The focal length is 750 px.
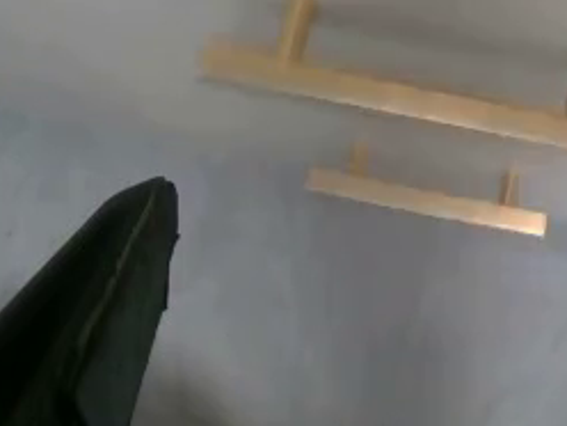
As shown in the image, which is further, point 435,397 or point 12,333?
point 435,397

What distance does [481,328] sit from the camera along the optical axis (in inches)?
24.83

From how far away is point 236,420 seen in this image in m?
0.66

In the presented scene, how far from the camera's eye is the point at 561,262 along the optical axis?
626 millimetres

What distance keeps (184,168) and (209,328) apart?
150mm

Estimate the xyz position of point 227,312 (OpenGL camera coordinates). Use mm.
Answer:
(-46, -88, -679)

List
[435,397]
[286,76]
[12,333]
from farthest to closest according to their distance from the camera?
[435,397], [286,76], [12,333]

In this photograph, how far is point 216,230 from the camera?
0.69 m

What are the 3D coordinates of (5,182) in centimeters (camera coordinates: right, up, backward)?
(-25.0, 2.8, -74.3)

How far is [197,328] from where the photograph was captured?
2.239 ft

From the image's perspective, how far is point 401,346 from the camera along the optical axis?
64.2 cm

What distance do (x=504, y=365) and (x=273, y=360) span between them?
0.659 feet

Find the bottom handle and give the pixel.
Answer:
[430, 195]

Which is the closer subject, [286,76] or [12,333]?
[12,333]

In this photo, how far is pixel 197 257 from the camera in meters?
0.69

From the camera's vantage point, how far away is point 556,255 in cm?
62.9

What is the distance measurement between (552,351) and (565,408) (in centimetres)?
4.9

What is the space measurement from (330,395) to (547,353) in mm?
191
